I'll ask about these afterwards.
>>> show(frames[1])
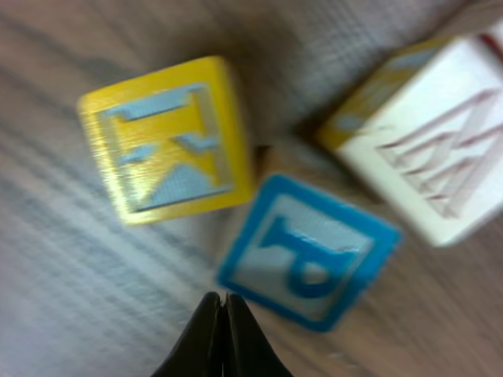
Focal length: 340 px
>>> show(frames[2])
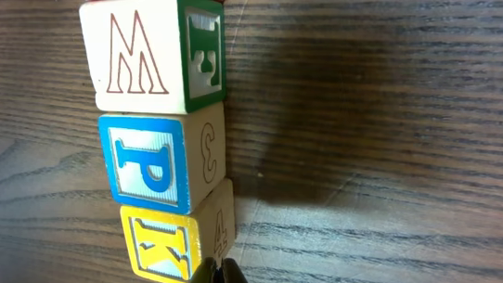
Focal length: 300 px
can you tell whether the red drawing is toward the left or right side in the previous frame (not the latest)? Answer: right
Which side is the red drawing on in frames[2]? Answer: left
